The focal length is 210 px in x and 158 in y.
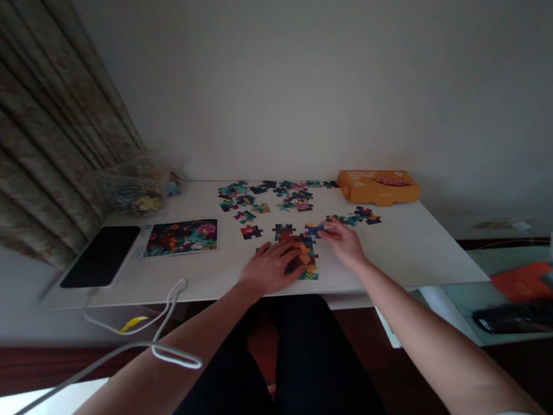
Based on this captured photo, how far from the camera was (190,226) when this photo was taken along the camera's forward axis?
0.55 meters

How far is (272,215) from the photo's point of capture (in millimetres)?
586

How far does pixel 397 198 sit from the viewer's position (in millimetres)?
637

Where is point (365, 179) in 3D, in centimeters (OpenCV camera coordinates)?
(27.9, -11.6, 64.0)

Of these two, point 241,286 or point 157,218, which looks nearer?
point 241,286

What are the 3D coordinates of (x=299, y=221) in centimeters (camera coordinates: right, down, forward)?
(6.4, 4.9, 57.4)

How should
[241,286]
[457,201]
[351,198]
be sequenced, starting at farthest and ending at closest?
[457,201]
[351,198]
[241,286]

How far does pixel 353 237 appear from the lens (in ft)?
1.48

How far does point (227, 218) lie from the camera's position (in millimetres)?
576

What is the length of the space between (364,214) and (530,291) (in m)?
0.62

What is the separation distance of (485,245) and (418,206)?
89.5 cm

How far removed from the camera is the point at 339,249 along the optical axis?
43.7 cm

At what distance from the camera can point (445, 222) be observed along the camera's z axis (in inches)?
44.22

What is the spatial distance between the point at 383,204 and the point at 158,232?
25.18 inches

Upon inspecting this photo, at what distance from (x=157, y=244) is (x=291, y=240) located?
1.035ft

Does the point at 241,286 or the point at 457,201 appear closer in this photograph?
the point at 241,286

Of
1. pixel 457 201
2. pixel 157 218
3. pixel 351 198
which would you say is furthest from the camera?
pixel 457 201

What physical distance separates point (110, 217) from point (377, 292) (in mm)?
651

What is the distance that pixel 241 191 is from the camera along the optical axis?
0.66m

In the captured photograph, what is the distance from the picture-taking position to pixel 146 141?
2.146ft

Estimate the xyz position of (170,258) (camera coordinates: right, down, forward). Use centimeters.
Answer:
(-23.3, 15.0, 48.4)

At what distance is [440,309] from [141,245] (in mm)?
901

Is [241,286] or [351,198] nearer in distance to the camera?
[241,286]
